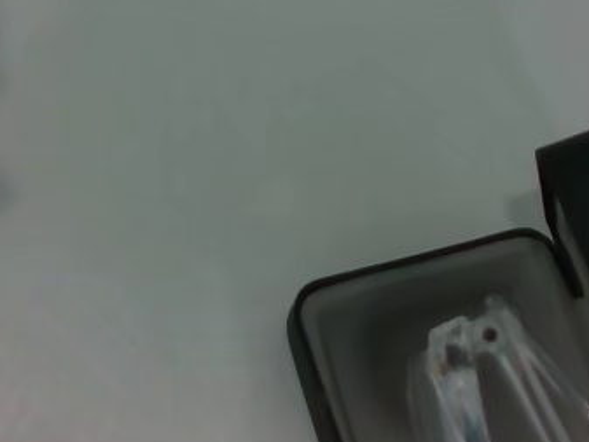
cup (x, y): No cup visible
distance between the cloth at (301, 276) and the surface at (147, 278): Not in this picture
camera range to the surface at (404, 154): 27 centimetres
